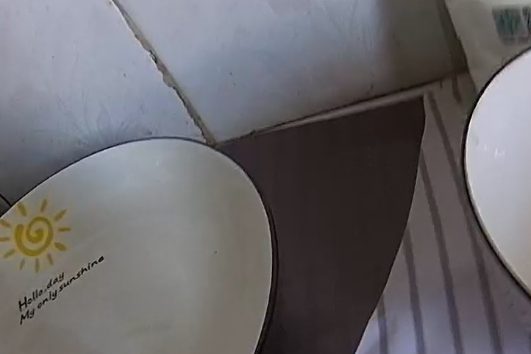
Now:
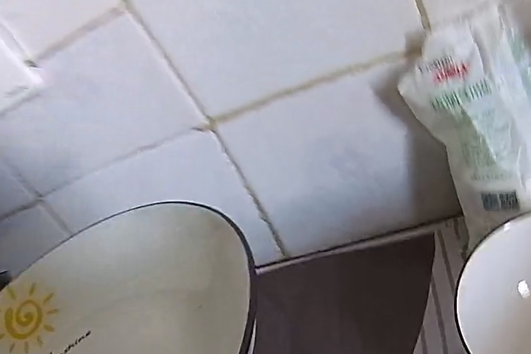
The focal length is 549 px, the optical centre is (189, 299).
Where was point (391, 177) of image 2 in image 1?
[350, 8]
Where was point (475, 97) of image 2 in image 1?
out of view
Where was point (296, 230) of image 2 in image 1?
[217, 100]
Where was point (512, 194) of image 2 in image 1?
out of view
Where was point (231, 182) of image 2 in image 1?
[116, 32]
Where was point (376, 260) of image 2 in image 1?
[337, 136]
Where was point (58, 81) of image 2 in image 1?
out of view
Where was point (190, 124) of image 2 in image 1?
out of view
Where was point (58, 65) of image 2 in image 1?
out of view
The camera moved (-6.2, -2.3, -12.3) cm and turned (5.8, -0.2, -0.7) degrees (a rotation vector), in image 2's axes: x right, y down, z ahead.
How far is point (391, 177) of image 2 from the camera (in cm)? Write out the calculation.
Same point in image 1: (350, 8)
Lens distortion: too large to triangulate
Depth ≈ 34.7 cm
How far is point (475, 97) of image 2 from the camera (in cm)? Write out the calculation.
Same point in image 1: out of view, so can't triangulate
Depth ≈ 25.9 cm
